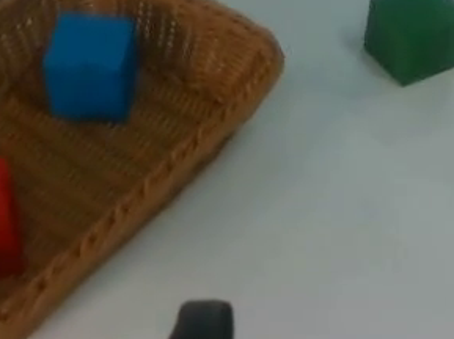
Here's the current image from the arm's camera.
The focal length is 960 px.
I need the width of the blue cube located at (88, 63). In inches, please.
2.4 inches
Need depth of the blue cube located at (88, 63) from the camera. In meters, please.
0.593 meters
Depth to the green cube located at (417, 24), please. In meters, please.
0.639 meters
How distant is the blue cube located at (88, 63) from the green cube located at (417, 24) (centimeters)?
21.9 centimeters
